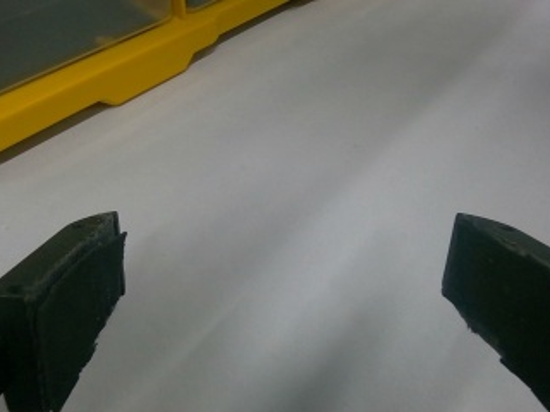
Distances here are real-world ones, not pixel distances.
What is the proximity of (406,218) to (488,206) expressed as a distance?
4.1 centimetres

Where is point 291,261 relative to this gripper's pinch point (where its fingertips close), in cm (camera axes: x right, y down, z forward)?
(0.4, 1.5, 3.7)

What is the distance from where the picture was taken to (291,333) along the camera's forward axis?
13.3 centimetres

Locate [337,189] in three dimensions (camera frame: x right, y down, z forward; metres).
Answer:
(0.029, -0.008, 0.176)

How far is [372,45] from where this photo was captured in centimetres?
25.9

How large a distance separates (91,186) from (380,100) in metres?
0.164

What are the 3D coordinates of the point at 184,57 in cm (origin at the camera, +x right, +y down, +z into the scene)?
(-5.3, -8.7, 21.4)

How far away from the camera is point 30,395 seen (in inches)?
2.30

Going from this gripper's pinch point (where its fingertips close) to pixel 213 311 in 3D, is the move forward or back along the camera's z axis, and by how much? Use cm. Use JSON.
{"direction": "forward", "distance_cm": 2.2}

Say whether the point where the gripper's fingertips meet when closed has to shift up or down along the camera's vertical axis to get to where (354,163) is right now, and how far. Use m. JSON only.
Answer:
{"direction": "up", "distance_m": 0.028}

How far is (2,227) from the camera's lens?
0.148m

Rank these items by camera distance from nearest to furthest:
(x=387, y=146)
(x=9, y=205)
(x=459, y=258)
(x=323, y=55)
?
1. (x=459, y=258)
2. (x=9, y=205)
3. (x=387, y=146)
4. (x=323, y=55)

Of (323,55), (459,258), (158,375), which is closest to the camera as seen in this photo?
(459,258)

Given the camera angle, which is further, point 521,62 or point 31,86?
point 521,62

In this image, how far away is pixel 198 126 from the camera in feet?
0.640

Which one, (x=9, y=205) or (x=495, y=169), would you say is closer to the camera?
(x=9, y=205)

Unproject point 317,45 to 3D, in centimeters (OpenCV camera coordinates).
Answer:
(2.8, -10.8, 25.4)

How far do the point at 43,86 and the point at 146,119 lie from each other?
0.050 m

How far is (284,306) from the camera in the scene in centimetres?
13.9

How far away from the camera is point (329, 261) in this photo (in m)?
0.152

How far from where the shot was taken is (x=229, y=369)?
12.4 centimetres

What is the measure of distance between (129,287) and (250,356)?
0.052 m

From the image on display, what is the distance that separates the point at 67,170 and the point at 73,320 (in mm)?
124

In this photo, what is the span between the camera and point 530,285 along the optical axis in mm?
69

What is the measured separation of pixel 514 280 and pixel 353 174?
0.376ft

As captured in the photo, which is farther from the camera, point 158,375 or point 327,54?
point 327,54

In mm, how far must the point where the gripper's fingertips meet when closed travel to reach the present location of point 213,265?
45
